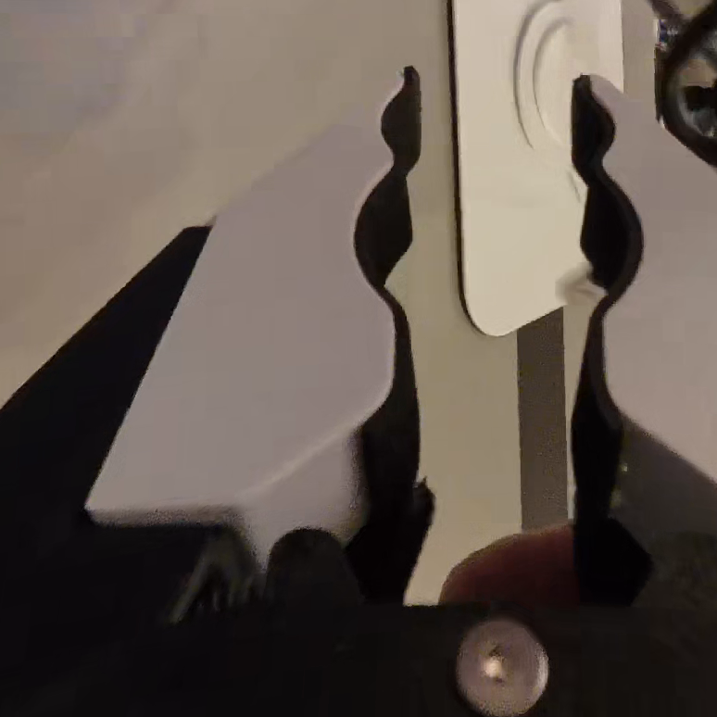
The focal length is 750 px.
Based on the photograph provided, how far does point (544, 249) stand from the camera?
0.363 meters

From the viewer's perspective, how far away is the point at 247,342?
84mm

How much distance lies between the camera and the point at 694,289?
0.081 metres

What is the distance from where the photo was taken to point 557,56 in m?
0.330

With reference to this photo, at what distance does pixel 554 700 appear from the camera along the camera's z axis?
54 millimetres

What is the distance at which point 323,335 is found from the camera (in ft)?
0.273

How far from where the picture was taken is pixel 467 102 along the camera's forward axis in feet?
0.980

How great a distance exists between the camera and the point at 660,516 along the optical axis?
72 millimetres

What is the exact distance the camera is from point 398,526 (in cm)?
30.9
